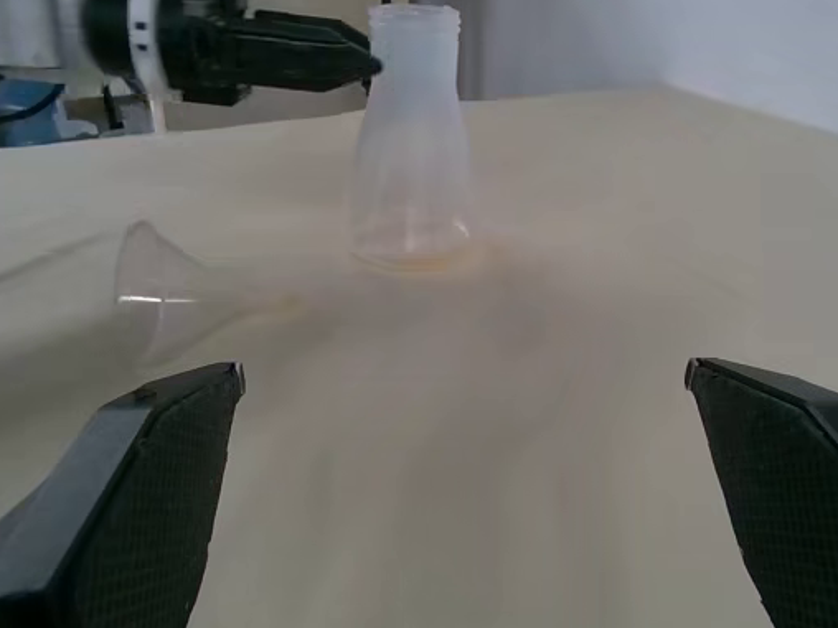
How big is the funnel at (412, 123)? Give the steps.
True size ≈ 13.8 cm
Edge pixels: (412, 5), (412, 269)
Apparent size = 269 - 5 = 264 px
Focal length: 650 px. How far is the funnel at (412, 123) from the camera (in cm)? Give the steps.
Distance from the camera = focal length · true size / apparent size = 650 · 13.8 / 264 = 34.0 cm
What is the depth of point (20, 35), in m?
0.28
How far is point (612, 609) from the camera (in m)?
0.18
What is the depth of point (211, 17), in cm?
28.6
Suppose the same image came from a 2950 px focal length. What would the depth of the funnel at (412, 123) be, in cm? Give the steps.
Distance from the camera = focal length · true size / apparent size = 2950 · 13.8 / 264 = 154.2 cm
